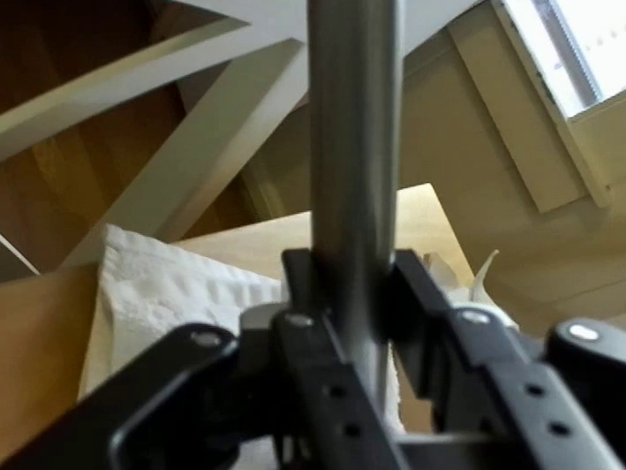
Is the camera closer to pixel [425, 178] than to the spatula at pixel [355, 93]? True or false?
false
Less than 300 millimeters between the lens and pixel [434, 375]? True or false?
true
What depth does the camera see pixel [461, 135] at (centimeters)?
119.3 centimeters
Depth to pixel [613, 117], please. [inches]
42.5 inches
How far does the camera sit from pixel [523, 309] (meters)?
1.208 meters
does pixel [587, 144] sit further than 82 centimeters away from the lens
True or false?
true
